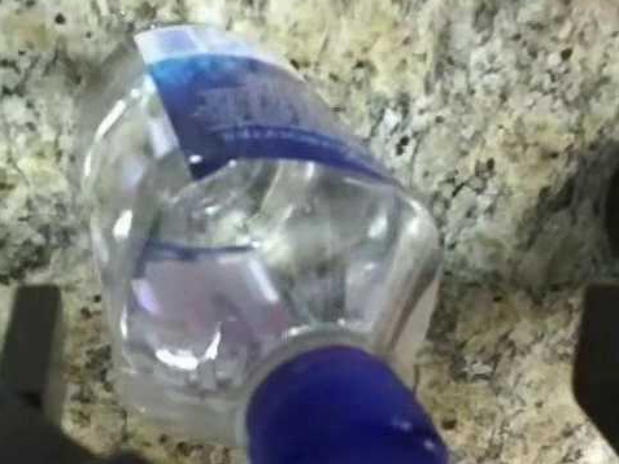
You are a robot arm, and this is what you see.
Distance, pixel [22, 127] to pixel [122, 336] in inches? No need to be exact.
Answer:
5
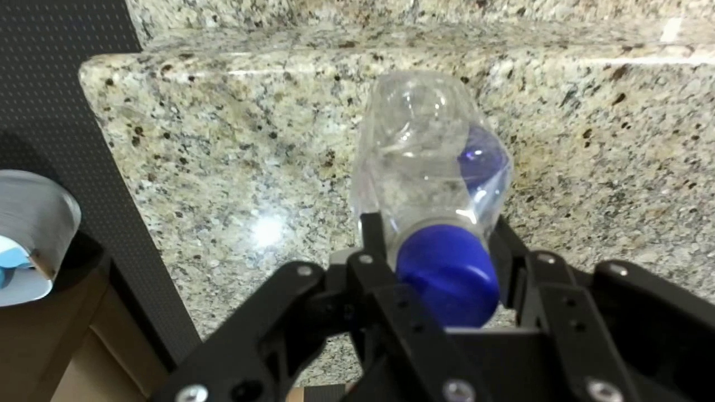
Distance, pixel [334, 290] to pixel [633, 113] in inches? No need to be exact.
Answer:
13
